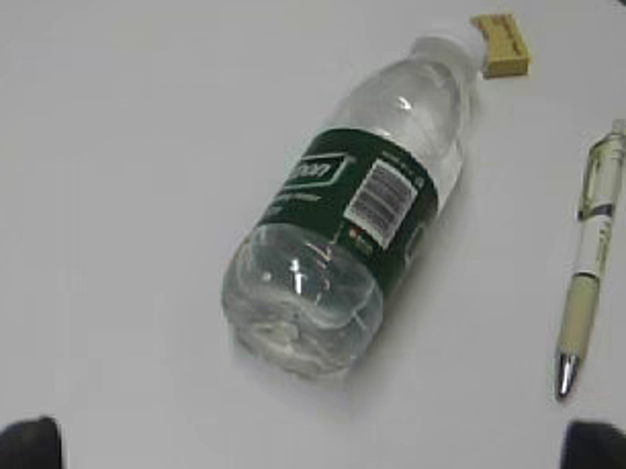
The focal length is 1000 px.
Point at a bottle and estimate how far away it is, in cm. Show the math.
Position in the image: (314, 275)
Edge pixels: (302, 157), (429, 225)
Size in pixels = √((429 - 302)² + (225 - 157)²) = 144 px
Real size ≈ 5.4 cm
Distance from the camera = focal length · real size / size in pixels = 1000 · 5.4 / 144 = 37.5 cm
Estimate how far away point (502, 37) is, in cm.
48.2
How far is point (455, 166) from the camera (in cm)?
40.0
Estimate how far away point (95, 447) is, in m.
0.361
